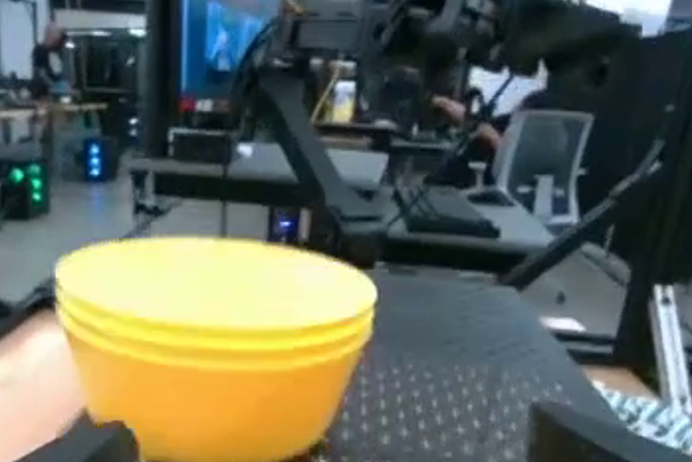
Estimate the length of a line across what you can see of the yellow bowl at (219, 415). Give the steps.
Physical size ≈ 9.3 cm
Edges: (83, 389), (338, 406)
Apparent size = √((338 - 83)² + (406 - 389)²) = 256 px
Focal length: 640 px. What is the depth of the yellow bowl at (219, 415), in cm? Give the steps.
Distance = focal length × physical size / apparent size = 640 × 9.3 / 256 = 23.2 cm
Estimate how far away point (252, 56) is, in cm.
84.1
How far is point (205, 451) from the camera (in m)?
0.224
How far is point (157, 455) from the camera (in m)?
0.228
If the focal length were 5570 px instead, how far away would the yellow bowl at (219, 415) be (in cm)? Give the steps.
Distance = focal length × physical size / apparent size = 5570 × 9.3 / 256 = 202.3 cm
